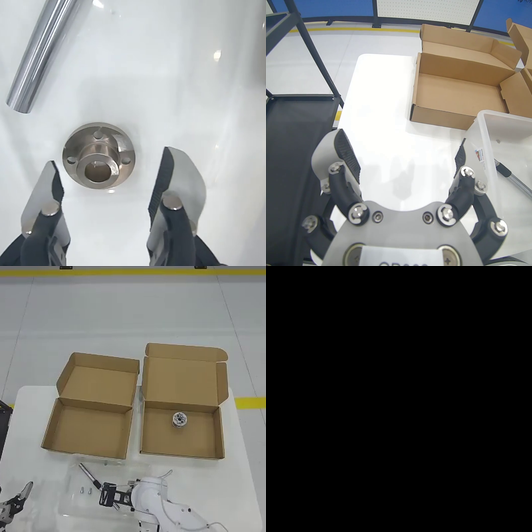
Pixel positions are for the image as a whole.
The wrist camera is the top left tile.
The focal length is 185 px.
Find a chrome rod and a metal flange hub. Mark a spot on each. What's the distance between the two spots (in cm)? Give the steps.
Chrome rod: at (48, 31), depth ≈ 11.3 cm
Metal flange hub: at (98, 160), depth ≈ 14.1 cm
Offset in the image plane ≈ 8.8 cm
Depth offset = 14.1 − 11.3 = 2.8 cm
Total distance = √(offset in the image plane² + depth offset²) = √(8.8² + 2.8²) = 9.2 cm
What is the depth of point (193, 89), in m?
0.137
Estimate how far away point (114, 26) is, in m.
0.116
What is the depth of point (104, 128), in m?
0.142
